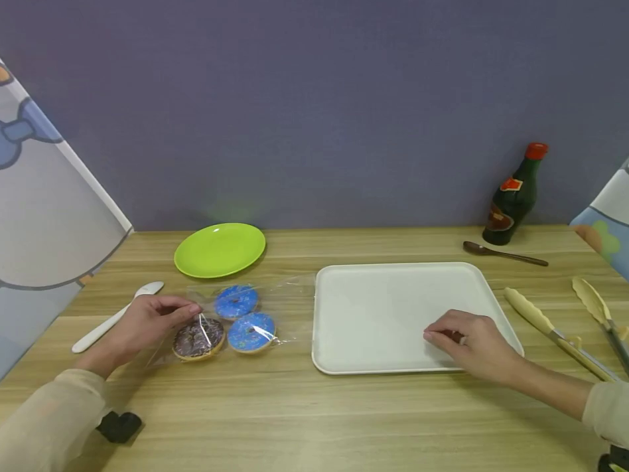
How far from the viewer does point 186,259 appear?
23.43 inches

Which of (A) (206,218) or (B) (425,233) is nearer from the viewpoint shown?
(B) (425,233)

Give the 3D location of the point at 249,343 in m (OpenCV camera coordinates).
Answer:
(-0.092, 0.171, 0.440)

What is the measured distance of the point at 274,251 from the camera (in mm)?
634

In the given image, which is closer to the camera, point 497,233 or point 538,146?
point 538,146

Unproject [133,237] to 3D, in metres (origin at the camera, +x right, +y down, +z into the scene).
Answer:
(-0.396, 0.005, 0.711)

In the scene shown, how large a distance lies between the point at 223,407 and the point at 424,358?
0.27 metres

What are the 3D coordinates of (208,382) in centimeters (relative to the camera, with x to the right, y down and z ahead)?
(-14.5, 22.3, 43.0)

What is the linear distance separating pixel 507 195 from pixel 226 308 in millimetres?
546

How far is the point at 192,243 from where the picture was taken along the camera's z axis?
0.61m

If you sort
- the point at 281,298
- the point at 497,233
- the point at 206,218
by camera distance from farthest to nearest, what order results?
the point at 206,218 > the point at 497,233 > the point at 281,298

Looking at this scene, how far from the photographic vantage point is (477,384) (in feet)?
1.25

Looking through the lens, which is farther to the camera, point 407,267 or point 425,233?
point 425,233

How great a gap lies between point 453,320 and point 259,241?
401 millimetres

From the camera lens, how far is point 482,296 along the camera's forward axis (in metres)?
0.47

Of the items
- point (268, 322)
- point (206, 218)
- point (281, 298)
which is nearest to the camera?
point (268, 322)

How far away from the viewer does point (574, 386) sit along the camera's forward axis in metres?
0.28

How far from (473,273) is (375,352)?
243mm

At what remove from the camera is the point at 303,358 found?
437 millimetres

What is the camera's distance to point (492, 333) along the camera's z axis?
1.122ft

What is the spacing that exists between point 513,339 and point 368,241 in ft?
1.07

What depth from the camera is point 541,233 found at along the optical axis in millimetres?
620

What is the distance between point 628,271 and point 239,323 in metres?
0.70
